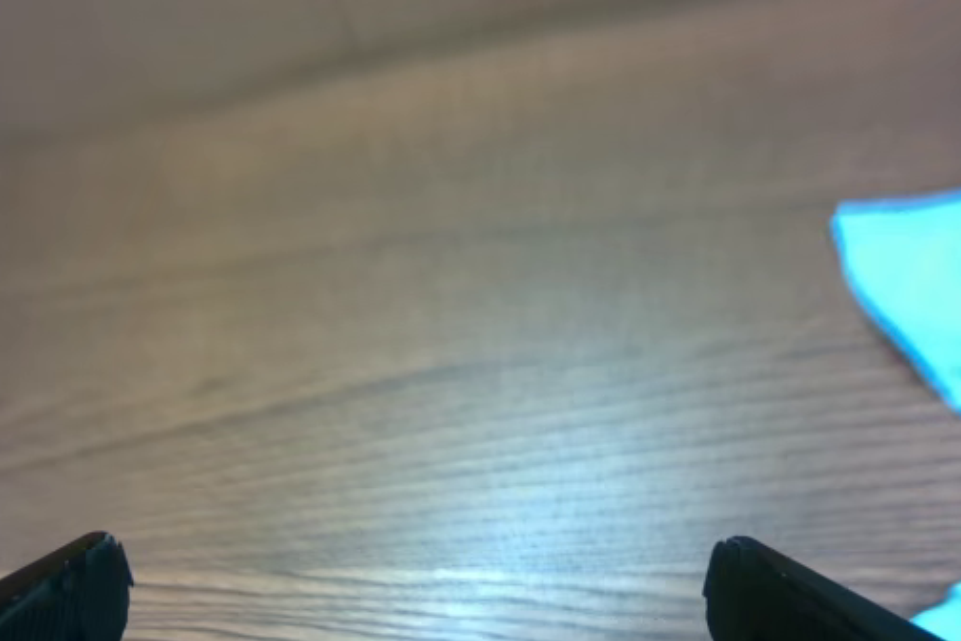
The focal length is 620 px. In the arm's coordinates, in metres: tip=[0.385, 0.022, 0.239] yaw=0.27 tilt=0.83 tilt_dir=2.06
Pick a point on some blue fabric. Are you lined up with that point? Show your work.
Blue fabric: pixel (937, 248)
Going straight down, the gripper lands at: (526, 580)
Gap right in the picture: about 0.226 m
Gap up in the picture: about 0.166 m
Picture right, in the arm's axes = (cos(yaw), sin(yaw)) = (cos(0.27), sin(0.27)) = (0.964, 0.267)
Picture up, in the arm's axes = (-sin(yaw), cos(yaw)) = (-0.267, 0.964)
Move = gap right * picture right + gap up * picture up = 0.226 * (0.964, 0.267) + 0.166 * (-0.267, 0.964) = (0.174, 0.220) m
Goal = tip + move = (0.385, 0.022) + (0.174, 0.220) = (0.559, 0.242) m
Length of the move = sqrt(0.174^2 + 0.220^2) = 0.280 m
Lined up (within 0.02 m)? 0.280 >= 0.02, so no
